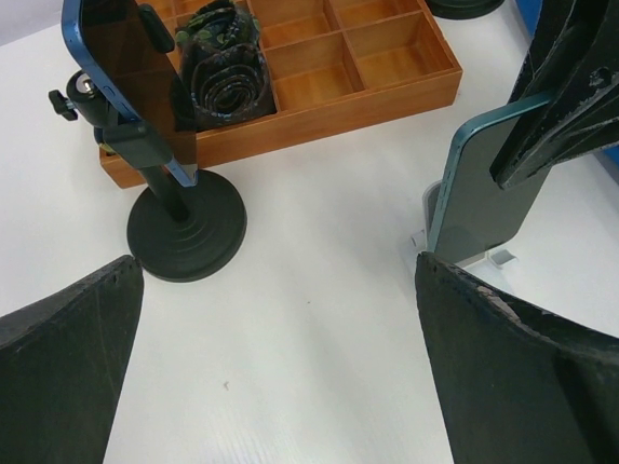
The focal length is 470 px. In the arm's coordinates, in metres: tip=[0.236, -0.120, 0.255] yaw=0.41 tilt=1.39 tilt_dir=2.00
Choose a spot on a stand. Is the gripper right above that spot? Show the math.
Stand: at (501, 259)
Going straight down, the gripper lands at: (323, 381)
Gap right in the picture ≈ 0.151 m
Gap up in the picture ≈ 0.089 m
Picture right, in the arm's axes = (cos(yaw), sin(yaw)) = (cos(0.41), sin(0.41)) = (0.917, 0.399)
Picture up, in the arm's axes = (-sin(yaw), cos(yaw)) = (-0.399, 0.917)
Move = gap right * picture right + gap up * picture up = 0.151 * (0.917, 0.399) + 0.089 * (-0.399, 0.917) = (0.103, 0.142) m
Goal = tip + move = (0.236, -0.120) + (0.103, 0.142) = (0.339, 0.022) m
Length of the move = sqrt(0.103^2 + 0.142^2) = 0.175 m
Lined up (within 0.02 m)? 0.175 >= 0.02, so no
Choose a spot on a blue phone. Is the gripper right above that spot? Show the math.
Blue phone: at (110, 43)
Going straight down, the gripper lands at: (323, 381)
Gap right in the picture ≈ -0.078 m
Gap up in the picture ≈ 0.112 m
Picture right, in the arm's axes = (cos(yaw), sin(yaw)) = (cos(0.41), sin(0.41)) = (0.917, 0.399)
Picture up, in the arm's axes = (-sin(yaw), cos(yaw)) = (-0.399, 0.917)
Move = gap right * picture right + gap up * picture up = -0.078 * (0.917, 0.399) + 0.112 * (-0.399, 0.917) = (-0.116, 0.072) m
Goal = tip + move = (0.236, -0.120) + (-0.116, 0.072) = (0.120, -0.048) m
Length of the move = sqrt((-0.116)^2 + 0.072^2) = 0.137 m
Lined up (within 0.02 m)? 0.137 >= 0.02, so no
